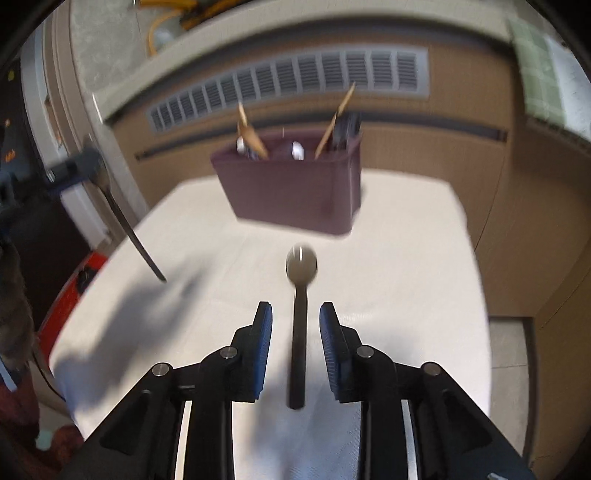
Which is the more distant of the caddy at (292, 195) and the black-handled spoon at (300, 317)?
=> The caddy
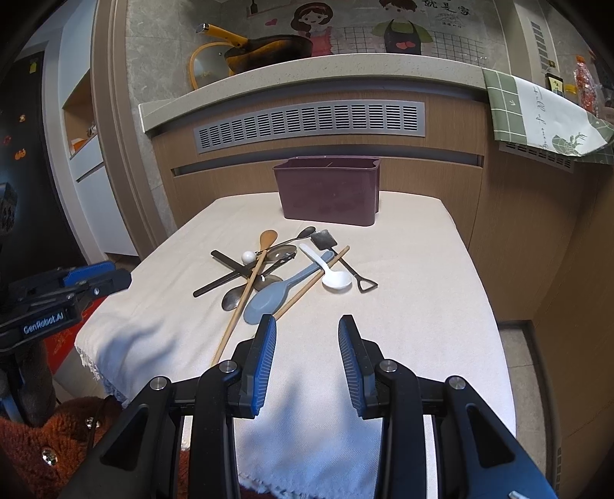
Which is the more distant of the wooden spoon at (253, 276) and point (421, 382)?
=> The wooden spoon at (253, 276)
